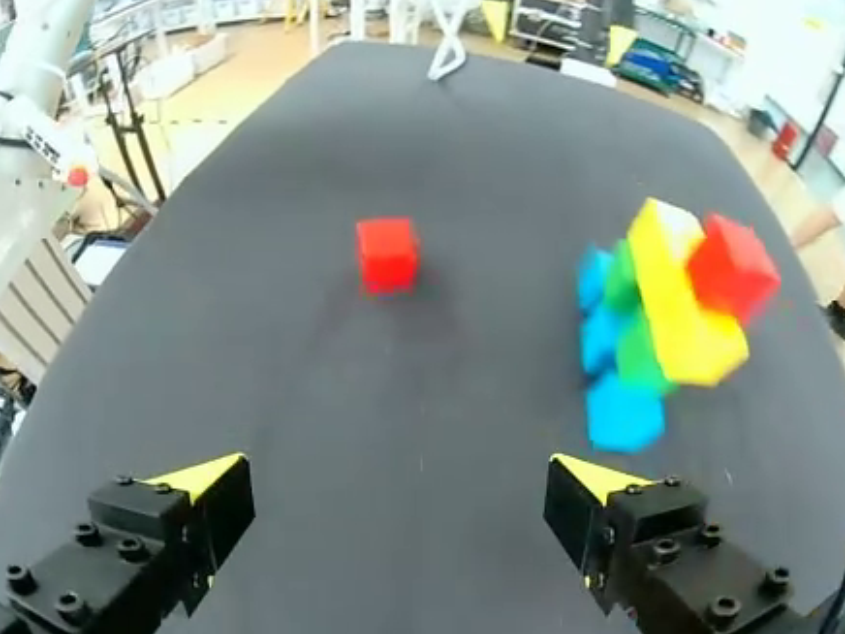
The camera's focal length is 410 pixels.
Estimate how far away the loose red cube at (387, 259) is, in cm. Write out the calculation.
Physical size ~ 4.6 cm
Opposite edges: (385, 217), (389, 293)
Size in pixels = sqrt((389 - 385)**2 + (293 - 217)**2) = 76 px
Depth = focal length * physical size / size in pixels = 410 * 4.6 / 76 = 24.8 cm
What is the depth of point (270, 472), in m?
0.177
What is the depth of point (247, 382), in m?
0.204
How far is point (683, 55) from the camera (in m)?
2.902
